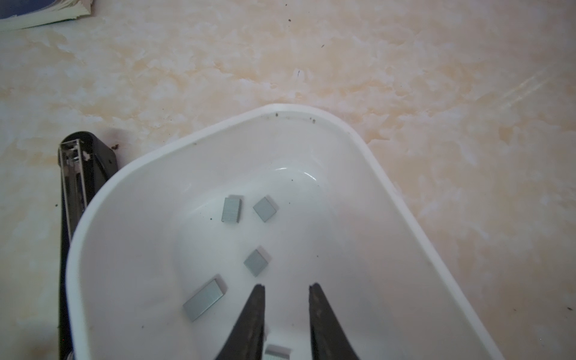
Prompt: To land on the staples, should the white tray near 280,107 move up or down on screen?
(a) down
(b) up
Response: (a) down

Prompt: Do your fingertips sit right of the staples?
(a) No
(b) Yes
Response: (b) Yes

